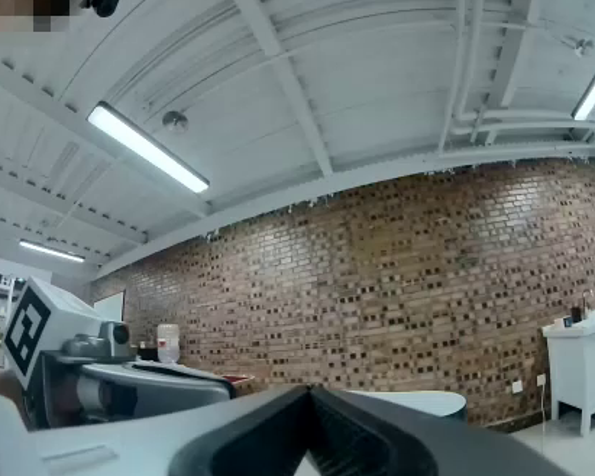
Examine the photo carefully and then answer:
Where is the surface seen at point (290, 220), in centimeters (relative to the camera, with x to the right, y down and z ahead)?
(-7.6, -18.5, 233.4)

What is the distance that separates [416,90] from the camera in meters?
1.66

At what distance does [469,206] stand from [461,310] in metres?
0.96

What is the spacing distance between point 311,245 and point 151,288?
2.51 metres

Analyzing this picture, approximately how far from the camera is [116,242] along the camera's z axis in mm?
3447

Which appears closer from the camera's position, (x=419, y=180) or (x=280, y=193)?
(x=419, y=180)

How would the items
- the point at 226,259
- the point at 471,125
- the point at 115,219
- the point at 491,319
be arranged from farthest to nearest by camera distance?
the point at 115,219
the point at 226,259
the point at 471,125
the point at 491,319

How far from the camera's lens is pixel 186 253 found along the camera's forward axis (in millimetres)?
2791

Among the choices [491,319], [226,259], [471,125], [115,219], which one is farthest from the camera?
[115,219]

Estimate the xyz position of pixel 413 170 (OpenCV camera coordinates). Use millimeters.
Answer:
(1141, -719, 2045)

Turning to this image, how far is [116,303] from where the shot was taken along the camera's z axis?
2164mm

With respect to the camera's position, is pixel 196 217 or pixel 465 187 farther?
pixel 196 217

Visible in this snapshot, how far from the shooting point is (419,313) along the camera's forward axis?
4.995ft

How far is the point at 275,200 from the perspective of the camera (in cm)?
252.1

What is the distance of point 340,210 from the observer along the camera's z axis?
215.5cm

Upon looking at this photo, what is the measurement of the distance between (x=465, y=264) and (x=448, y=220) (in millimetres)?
419

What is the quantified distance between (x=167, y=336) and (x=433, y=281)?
2698 millimetres

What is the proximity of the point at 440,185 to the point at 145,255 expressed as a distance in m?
4.11

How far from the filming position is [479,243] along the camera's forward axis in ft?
5.04

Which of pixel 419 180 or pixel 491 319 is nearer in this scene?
pixel 491 319

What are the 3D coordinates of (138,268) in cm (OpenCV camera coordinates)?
(-263.7, 40.2, 318.9)

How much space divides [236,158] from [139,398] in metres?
2.51

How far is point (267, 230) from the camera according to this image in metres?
2.40
